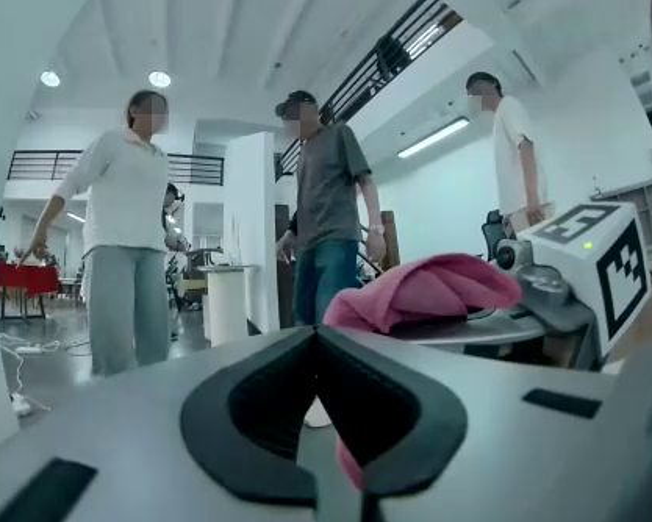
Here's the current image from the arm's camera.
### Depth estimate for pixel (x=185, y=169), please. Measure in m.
4.666 meters

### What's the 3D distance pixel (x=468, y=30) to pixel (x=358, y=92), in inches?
79.9 inches

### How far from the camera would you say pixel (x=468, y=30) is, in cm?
130.8 centimeters

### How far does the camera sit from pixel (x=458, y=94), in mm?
2128 millimeters

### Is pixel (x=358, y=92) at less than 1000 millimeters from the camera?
Nope

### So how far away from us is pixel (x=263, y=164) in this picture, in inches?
79.9 inches

